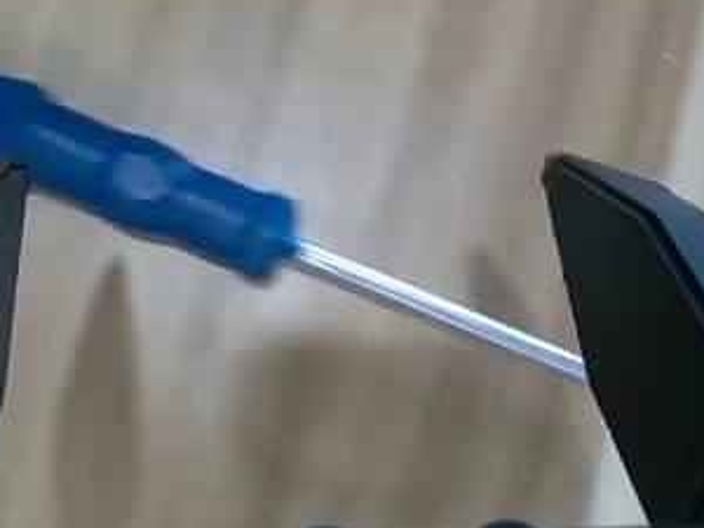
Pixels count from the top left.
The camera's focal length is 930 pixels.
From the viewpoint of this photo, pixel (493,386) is 7.7 in away.
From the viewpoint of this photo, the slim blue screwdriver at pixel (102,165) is 6.6 in away.
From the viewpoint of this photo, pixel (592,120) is 7.8 in away.
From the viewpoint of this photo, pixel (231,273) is 7.6 in away.
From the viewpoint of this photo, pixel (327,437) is 7.6 in away.
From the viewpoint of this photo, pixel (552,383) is 7.7 in away.
